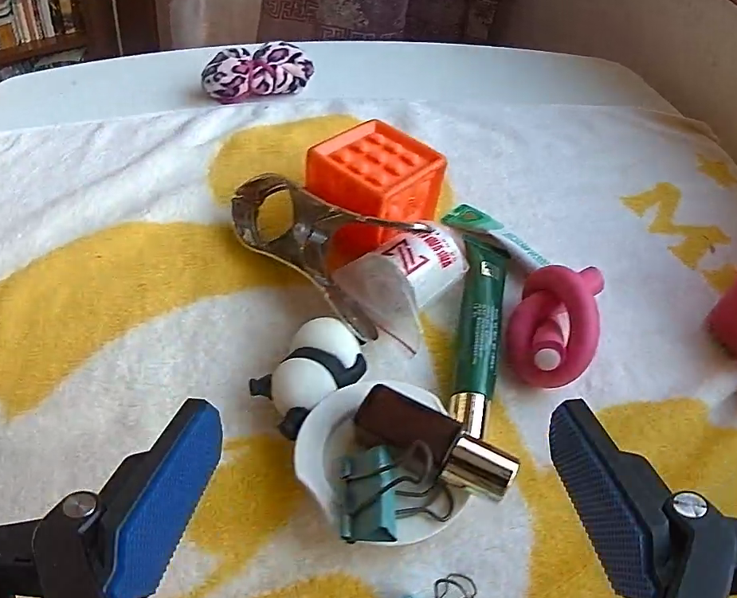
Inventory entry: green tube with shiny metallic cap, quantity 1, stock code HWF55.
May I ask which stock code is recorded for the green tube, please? The stock code recorded for the green tube is HWF55.
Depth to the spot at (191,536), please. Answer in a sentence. The distance from the camera to the spot at (191,536) comes out to 16.4 cm.
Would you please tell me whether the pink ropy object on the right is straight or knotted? Knotted into a loop
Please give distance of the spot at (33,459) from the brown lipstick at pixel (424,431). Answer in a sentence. The straight-line distance between the spot at (33,459) and the brown lipstick at pixel (424,431) is 16.9 cm.
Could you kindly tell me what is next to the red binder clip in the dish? The clip is teal, not red; a dark brown tube with a shiny metallic end is next to it.
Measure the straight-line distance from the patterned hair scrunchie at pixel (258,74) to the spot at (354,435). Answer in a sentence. distance from the patterned hair scrunchie at pixel (258,74) to the spot at (354,435) is roughly 30.3 cm
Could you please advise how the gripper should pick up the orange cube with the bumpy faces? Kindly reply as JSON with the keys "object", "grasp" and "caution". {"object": "orange cube", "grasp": "close the jaws gently on two opposite side faces", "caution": "move the items leaning against it first so they do not get dragged along"}
